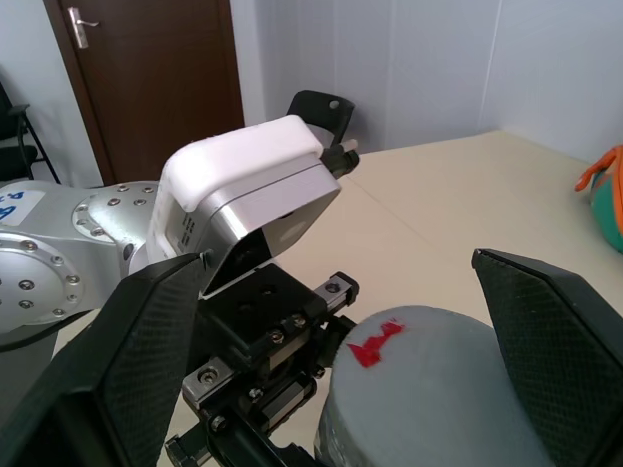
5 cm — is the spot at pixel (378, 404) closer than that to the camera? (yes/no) No
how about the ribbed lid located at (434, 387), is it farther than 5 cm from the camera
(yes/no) Yes
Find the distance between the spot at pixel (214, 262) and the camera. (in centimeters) 11
